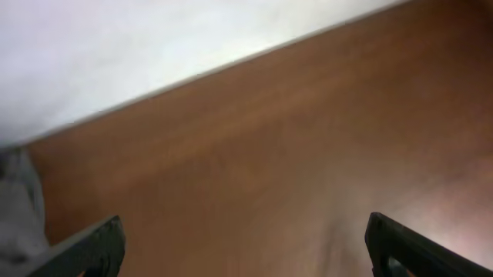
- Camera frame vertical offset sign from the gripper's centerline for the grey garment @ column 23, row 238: Down
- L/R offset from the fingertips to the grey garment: 29 cm to the left
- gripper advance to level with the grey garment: 16 cm
